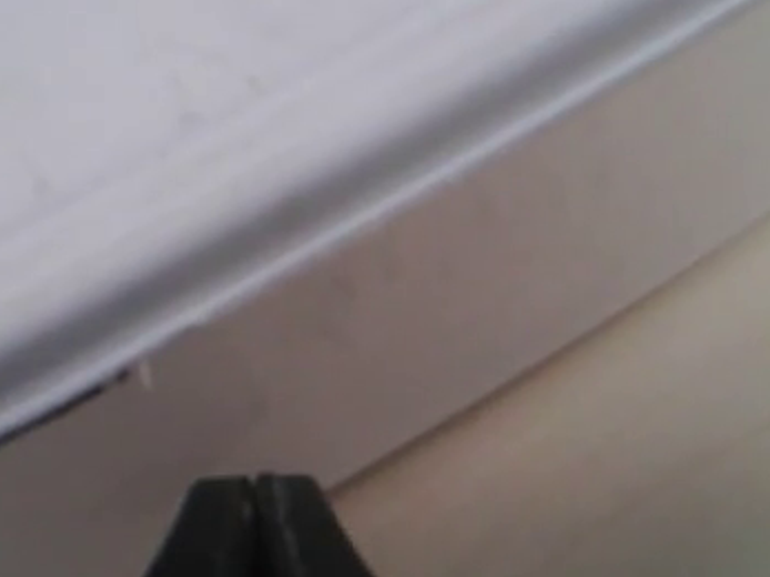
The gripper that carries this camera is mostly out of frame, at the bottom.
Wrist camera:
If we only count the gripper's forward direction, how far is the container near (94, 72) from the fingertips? 8 mm
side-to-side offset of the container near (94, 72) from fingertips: 16 mm left
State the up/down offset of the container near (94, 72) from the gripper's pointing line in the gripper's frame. 52 mm up
